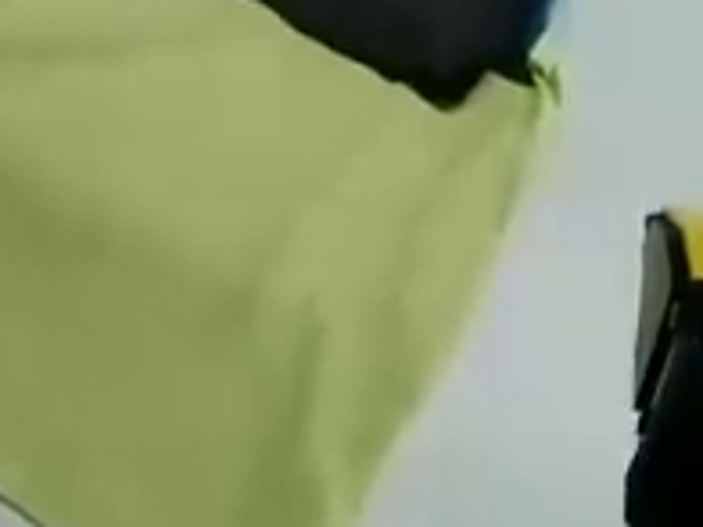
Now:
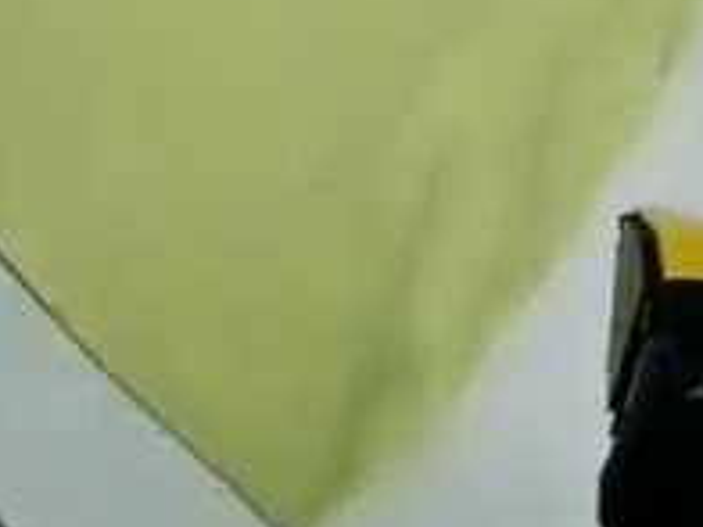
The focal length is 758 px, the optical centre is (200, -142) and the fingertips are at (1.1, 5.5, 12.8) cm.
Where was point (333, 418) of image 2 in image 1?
out of view
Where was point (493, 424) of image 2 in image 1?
out of view
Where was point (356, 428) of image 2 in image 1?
out of view
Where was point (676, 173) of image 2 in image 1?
[528, 316]
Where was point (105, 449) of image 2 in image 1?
out of view
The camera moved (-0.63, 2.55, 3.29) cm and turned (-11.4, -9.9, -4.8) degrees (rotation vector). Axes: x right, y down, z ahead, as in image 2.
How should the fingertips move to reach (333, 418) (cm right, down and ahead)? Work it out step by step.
Same point in image 1: out of view, so can't triangulate
Depth by eye ≈ 14.6 cm
Right of the camera ≈ 3.2 cm
Down from the camera ≈ 13.7 cm
Offset = (right, down, depth) − fingertips = (3.2, 13.7, 14.6) − (1.1, 5.5, 12.8) = (2.1, 8.2, 1.8) cm
Would the fingertips close on that exact spot? no
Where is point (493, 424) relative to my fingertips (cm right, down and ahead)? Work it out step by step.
Same point in image 1: out of view, so can't triangulate
Depth by eye ≈ 13.7 cm
Right of the camera ≈ 7.2 cm
Down from the camera ≈ 13.9 cm
Offset = (right, down, depth) − fingertips = (7.2, 13.9, 13.7) − (1.1, 5.5, 12.8) = (6.1, 8.4, 0.9) cm
Would the fingertips close on that exact spot? no
